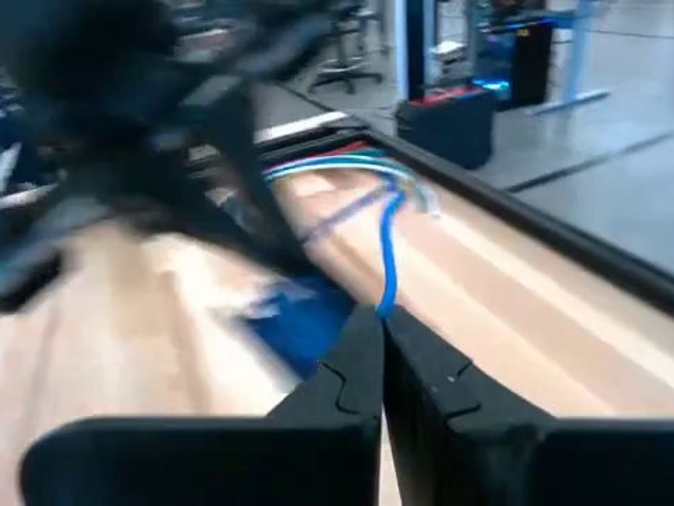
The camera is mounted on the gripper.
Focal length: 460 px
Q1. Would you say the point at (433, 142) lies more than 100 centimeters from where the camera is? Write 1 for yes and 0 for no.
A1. 1

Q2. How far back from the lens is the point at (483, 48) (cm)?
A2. 312.9 centimeters.

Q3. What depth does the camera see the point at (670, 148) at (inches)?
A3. 88.6 inches.

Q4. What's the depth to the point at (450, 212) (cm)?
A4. 46.7 centimeters.

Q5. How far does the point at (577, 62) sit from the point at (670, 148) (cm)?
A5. 94.6 centimeters.

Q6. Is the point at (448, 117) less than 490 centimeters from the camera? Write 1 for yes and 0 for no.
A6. 1

